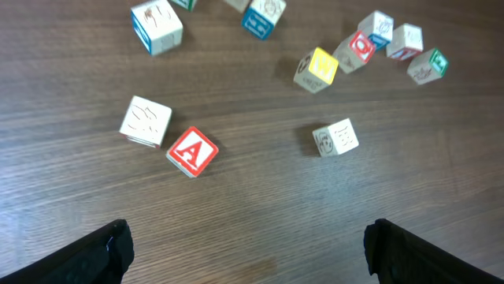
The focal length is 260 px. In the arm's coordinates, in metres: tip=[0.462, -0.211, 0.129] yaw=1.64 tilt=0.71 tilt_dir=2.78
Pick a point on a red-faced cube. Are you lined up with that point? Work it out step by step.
Red-faced cube: at (193, 151)
Going straight down, the gripper lands at: (196, 206)
Offset right in the image ≈ -0.009 m
Offset up in the image ≈ 0.045 m
Image right, in the arm's axes = (cos(yaw), sin(yaw)) = (cos(1.64), sin(1.64)) = (-0.069, 0.998)
Image up, in the arm's axes = (-sin(yaw), cos(yaw)) = (-0.998, -0.069)
Move = offset right × image right + offset up × image up = -0.009 × (-0.069, 0.998) + 0.045 × (-0.998, -0.069) = (-0.044, -0.012) m
Target = tip + move = (0.462, -0.211) + (-0.044, -0.012) = (0.418, -0.223) m
Distance to move = √((-0.044)² + (-0.012)²) = 0.046 m
Lined up (within 0.02 m)? 0.046 ≥ 0.02, so no
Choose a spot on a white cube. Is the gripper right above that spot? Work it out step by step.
White cube: at (336, 141)
Going straight down, the gripper lands at: (196, 206)
Offset right in the image ≈ 0.130 m
Offset up in the image ≈ 0.063 m
Image right, in the arm's axes = (cos(yaw), sin(yaw)) = (cos(1.64), sin(1.64)) = (-0.069, 0.998)
Image up, in the arm's axes = (-sin(yaw), cos(yaw)) = (-0.998, -0.069)
Move = offset right × image right + offset up × image up = 0.130 × (-0.069, 0.998) + 0.063 × (-0.998, -0.069) = (-0.072, 0.125) m
Target = tip + move = (0.462, -0.211) + (-0.072, 0.125) = (0.390, -0.086) m
Distance to move = √((-0.072)² + 0.125²) = 0.144 m
Lined up (within 0.02 m)? 0.144 ≥ 0.02, so no
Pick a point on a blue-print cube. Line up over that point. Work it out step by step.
Blue-print cube: at (256, 14)
Going straight down, the gripper lands at: (196, 206)
Offset right in the image ≈ 0.045 m
Offset up in the image ≈ 0.181 m
Image right, in the arm's axes = (cos(yaw), sin(yaw)) = (cos(1.64), sin(1.64)) = (-0.069, 0.998)
Image up, in the arm's axes = (-sin(yaw), cos(yaw)) = (-0.998, -0.069)
Move = offset right × image right + offset up × image up = 0.045 × (-0.069, 0.998) + 0.181 × (-0.998, -0.069) = (-0.184, 0.032) m
Target = tip + move = (0.462, -0.211) + (-0.184, 0.032) = (0.278, -0.179) m
Distance to move = √((-0.184)² + 0.032²) = 0.187 m
Lined up to begin with (within 0.02 m)? 0.187 ≥ 0.02, so no
